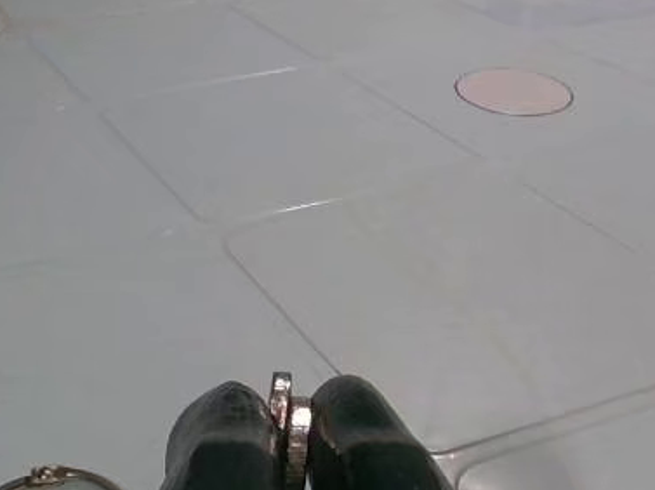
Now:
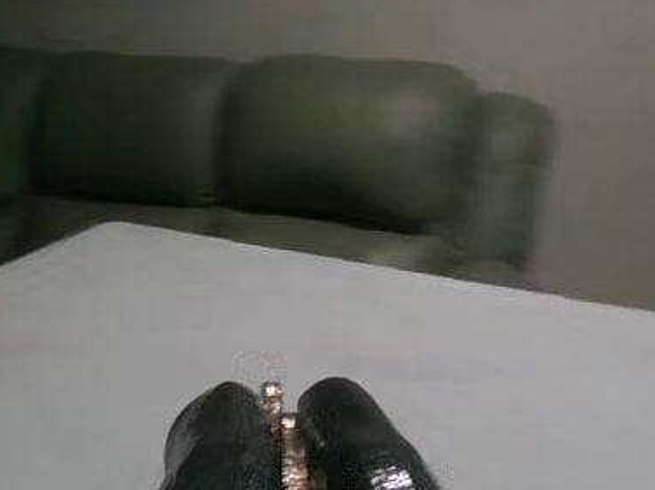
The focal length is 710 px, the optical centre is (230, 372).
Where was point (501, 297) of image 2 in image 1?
out of view
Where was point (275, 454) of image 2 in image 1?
on the gripper
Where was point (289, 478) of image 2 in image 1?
moved
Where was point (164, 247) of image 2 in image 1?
out of view
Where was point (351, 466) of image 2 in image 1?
on the gripper
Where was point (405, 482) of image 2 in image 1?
on the gripper
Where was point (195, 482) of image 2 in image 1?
on the gripper
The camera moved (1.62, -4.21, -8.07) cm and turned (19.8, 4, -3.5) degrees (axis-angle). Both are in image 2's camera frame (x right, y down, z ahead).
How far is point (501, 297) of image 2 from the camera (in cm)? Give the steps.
In image 1: out of view, so can't triangulate
Estimated depth ~ 84.4 cm
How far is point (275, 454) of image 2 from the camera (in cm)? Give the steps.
In image 1: it moves with the camera, so can't triangulate
Estimated depth ~ 8.2 cm
